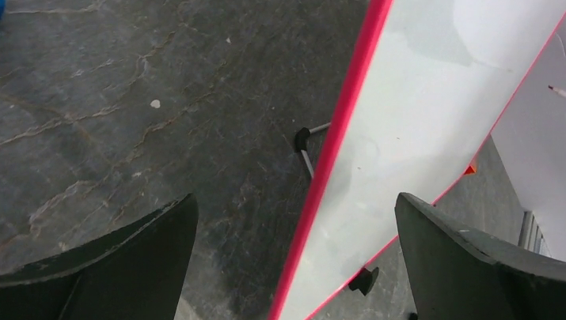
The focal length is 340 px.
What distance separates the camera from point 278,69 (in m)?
0.347

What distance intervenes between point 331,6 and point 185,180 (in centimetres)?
30.3

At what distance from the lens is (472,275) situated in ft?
0.257

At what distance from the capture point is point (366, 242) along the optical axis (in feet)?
0.907

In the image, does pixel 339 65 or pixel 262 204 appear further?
pixel 339 65

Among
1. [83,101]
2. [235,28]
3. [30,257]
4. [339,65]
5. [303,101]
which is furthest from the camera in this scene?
[339,65]

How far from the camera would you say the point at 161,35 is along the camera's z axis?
272 mm

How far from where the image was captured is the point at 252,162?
0.302m

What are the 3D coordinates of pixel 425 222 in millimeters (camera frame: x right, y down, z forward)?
(47, 20, 110)

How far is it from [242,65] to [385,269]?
0.273 metres

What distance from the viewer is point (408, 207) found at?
12.8 centimetres

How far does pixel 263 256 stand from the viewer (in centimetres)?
28.9

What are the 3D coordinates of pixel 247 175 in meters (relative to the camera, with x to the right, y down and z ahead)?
(-0.030, 0.014, 0.296)

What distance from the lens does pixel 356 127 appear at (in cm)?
13.9

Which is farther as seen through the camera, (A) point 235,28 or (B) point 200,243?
(A) point 235,28

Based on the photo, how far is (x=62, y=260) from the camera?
0.082 meters

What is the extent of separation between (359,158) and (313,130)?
199 millimetres

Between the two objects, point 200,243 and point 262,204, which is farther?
point 262,204

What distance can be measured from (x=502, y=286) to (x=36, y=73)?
0.840 ft

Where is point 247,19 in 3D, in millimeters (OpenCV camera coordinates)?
(-34, -137, 335)

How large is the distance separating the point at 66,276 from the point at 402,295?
40.4cm

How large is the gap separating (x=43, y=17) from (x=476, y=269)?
0.271m

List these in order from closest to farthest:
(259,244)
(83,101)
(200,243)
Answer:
1. (83,101)
2. (200,243)
3. (259,244)
